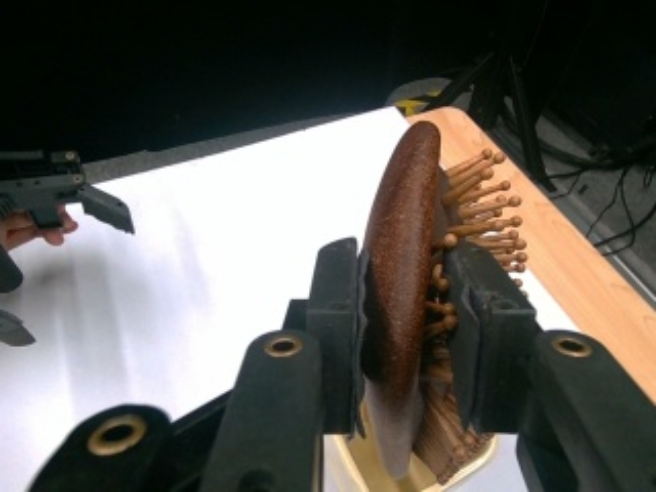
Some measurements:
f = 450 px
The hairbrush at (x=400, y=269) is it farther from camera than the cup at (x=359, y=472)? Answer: no
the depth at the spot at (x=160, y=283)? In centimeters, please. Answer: 41.6
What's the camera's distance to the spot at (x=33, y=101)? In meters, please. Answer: 1.141
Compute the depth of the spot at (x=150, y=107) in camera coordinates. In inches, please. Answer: 49.5
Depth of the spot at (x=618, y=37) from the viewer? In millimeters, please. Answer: 1242
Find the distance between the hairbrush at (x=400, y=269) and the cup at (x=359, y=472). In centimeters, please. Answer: 17.1
